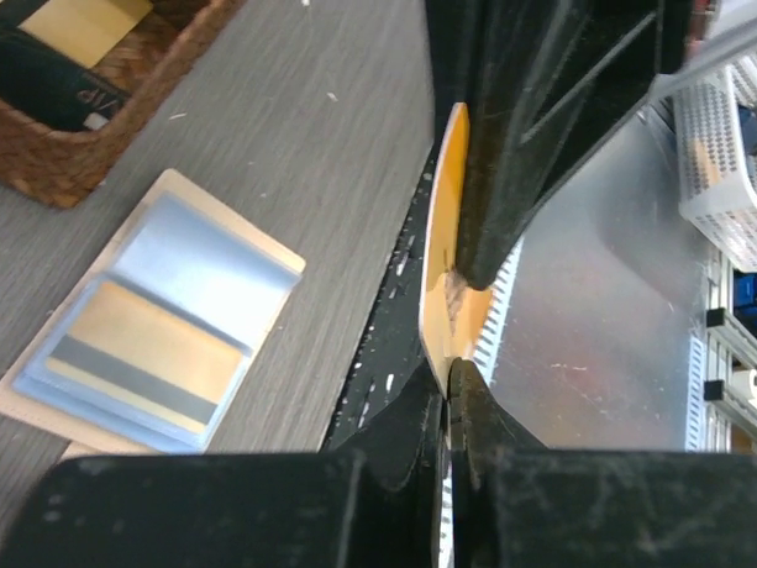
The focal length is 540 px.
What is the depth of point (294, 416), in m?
0.352
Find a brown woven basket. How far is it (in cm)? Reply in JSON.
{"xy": [41, 167], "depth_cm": 25.3}
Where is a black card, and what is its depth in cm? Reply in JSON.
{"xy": [16, 74], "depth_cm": 27.6}
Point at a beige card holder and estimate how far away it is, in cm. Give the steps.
Position in the image: (216, 262)
Endpoints: (82, 443), (240, 216)
Span in pixels = sqrt((240 - 82)^2 + (443 - 216)^2) = 277 px
Real span: about 15.9 cm
Depth = focal length * real span / span in pixels = 540 * 15.9 / 277 = 31.0 cm
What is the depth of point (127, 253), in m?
0.300
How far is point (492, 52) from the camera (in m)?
0.109
